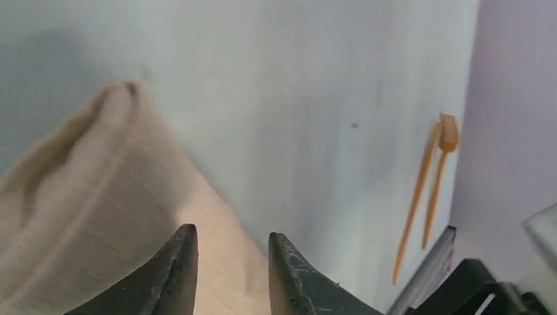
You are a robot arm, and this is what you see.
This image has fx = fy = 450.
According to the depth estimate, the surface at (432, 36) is 45.1cm from the camera.
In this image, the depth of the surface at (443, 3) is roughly 46.5cm.
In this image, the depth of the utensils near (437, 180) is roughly 56.8cm.
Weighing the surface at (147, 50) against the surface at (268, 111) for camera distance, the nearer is the surface at (147, 50).
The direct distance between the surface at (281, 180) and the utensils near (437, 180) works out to 36.5cm.
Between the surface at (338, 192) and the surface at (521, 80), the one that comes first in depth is the surface at (338, 192).
